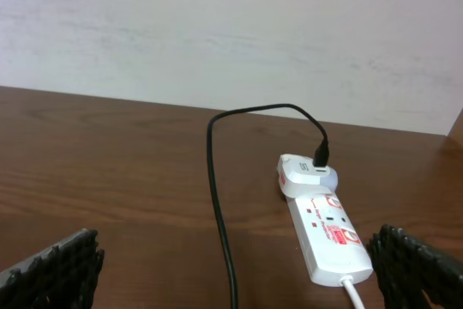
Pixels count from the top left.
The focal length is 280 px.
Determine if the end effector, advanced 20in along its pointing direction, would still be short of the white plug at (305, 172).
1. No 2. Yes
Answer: 1.
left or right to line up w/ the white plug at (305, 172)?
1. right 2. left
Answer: 1.
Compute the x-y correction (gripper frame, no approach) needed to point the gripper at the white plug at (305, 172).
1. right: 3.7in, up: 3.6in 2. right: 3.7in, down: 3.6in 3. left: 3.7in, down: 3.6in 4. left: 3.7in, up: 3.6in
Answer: 2.
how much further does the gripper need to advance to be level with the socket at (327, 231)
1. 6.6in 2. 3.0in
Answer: 1.
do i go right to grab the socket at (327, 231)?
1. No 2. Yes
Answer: 2.
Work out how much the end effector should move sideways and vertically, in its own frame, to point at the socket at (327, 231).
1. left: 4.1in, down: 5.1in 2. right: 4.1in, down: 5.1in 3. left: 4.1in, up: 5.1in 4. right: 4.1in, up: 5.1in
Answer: 2.
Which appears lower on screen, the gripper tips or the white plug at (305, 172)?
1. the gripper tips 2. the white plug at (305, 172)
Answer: 1.
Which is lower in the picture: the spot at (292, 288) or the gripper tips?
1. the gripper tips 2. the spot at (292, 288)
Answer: 2.
